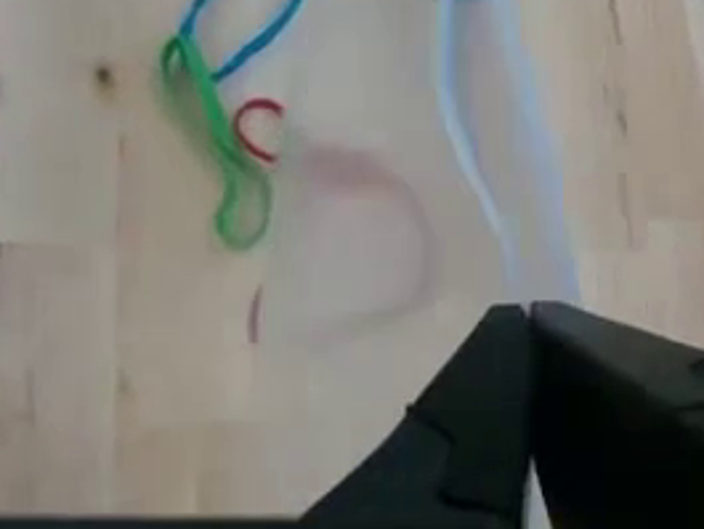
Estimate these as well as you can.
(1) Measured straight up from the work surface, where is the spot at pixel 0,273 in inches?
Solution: Around 0.0in.
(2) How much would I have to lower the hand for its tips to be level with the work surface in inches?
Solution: Around 7.6in.
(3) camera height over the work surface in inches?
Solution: Around 11.3in.
